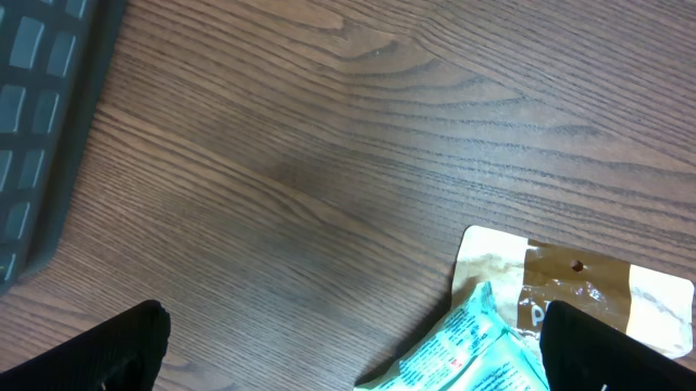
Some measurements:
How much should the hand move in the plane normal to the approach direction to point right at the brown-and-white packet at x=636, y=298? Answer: Right by 19.6 cm, down by 9.4 cm.
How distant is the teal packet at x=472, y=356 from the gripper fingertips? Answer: 16.5 cm.
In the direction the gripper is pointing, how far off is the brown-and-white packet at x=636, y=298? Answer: 11.2 cm.
